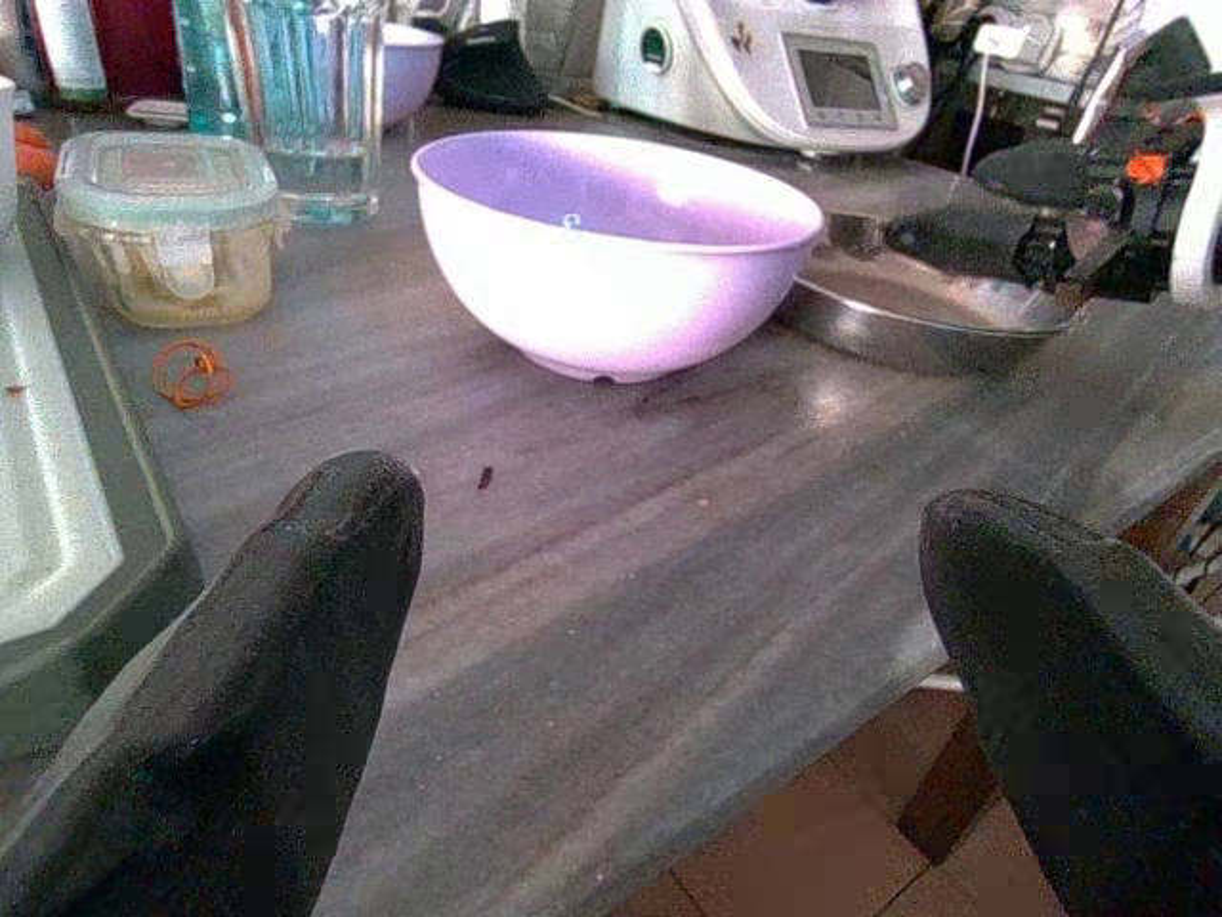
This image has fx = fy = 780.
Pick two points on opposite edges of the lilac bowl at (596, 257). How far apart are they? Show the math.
Physical size ~ 11.7 cm
Opposite edges: (426, 230), (786, 288)
Apparent size = sqrt((786 - 426)**2 + (288 - 230)**2) = 365 px
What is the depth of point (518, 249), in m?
0.23
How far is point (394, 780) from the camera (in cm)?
14.8
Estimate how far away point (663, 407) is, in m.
0.28
